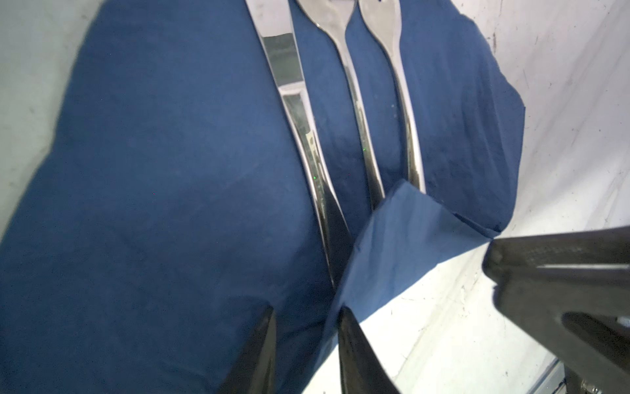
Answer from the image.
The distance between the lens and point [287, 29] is 0.087 meters.
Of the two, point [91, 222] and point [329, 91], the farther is point [329, 91].
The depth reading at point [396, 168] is 0.112 meters.
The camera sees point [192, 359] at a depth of 0.084 meters.
